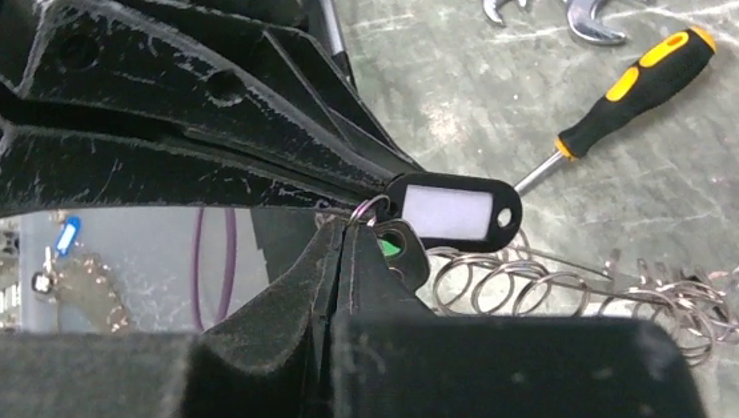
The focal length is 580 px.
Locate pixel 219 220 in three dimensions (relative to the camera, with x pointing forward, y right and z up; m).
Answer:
(0.526, -0.136, -0.010)

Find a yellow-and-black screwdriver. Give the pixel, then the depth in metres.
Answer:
(627,101), 0.330 metres

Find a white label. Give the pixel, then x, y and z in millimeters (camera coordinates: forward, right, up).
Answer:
[454,210], at (170, 25, 0)

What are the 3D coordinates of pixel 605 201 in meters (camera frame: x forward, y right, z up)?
(0.352, 0.144, 0.005)

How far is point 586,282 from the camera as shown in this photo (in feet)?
1.156

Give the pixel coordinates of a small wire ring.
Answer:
(366, 208)

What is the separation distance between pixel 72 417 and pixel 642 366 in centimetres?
3.1

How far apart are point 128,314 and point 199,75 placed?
50.8cm

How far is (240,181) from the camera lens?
14.6cm

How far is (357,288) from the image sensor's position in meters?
0.097

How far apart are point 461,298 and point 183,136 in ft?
0.955

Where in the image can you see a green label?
(390, 241)

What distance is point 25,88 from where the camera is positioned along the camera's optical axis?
105mm

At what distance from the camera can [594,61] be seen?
0.366 metres

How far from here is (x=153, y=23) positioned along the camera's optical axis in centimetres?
11.5

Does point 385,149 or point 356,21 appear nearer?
point 385,149

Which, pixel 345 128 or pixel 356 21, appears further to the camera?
pixel 356 21

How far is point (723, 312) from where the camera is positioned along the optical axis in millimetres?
313

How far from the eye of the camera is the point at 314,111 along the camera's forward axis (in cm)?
16.6

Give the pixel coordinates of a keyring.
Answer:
(68, 236)

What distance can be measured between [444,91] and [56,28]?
345mm

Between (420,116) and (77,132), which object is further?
(420,116)
